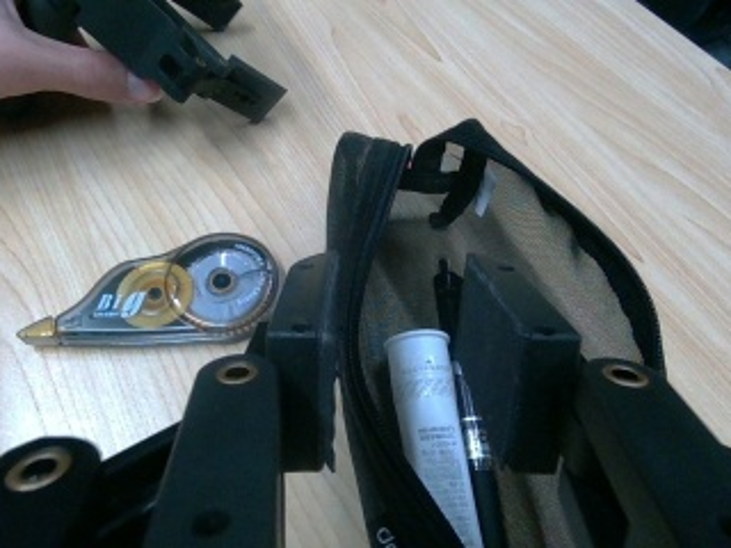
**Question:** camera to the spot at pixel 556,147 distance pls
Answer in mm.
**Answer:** About 296 millimetres

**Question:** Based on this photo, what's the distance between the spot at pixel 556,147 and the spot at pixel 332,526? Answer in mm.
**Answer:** About 239 millimetres

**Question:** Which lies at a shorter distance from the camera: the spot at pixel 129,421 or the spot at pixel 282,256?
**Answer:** The spot at pixel 129,421

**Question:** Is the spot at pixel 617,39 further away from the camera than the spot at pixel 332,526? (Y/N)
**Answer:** Y

